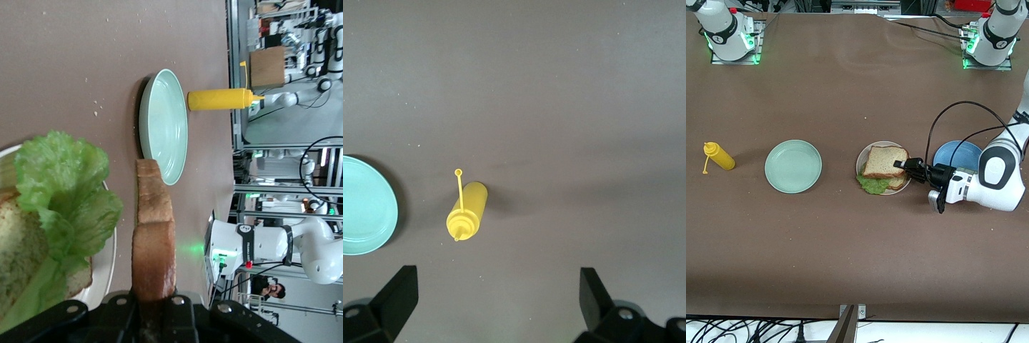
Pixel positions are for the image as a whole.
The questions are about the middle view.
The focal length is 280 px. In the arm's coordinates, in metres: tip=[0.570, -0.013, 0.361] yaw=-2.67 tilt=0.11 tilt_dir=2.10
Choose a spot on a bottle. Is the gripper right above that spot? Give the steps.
Bottle: pixel (464, 212)
Spot straight below the gripper: (510, 162)
Gap right in the picture ≈ -0.063 m
Gap up in the picture ≈ -0.047 m
Picture right, in the arm's axes = (cos(yaw), sin(yaw)) = (cos(-2.67), sin(-2.67)) = (-0.891, -0.454)
Picture up, in the arm's axes = (-sin(yaw), cos(yaw)) = (0.454, -0.891)
Move = gap right × picture right + gap up × picture up = -0.063 × (-0.891, -0.454) + (-0.047) × (0.454, -0.891) = (0.035, 0.070) m
Goal = tip + move = (0.570, -0.013) + (0.035, 0.070) = (0.605, 0.057) m
Length of the move = √(0.035² + 0.070²) = 0.078 m
Lined up (within 0.02 m)? 0.078 ≥ 0.02, so no
